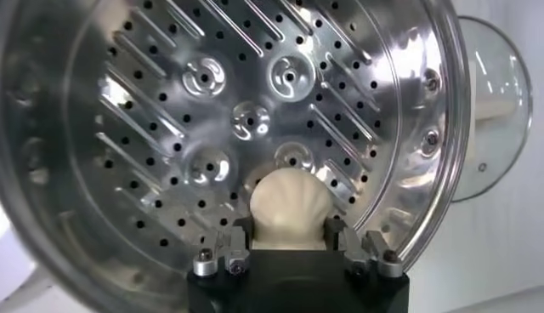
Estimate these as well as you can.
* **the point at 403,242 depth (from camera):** 20.2 centimeters
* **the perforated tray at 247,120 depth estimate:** 23.4 centimeters
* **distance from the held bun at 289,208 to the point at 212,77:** 12.3 centimeters
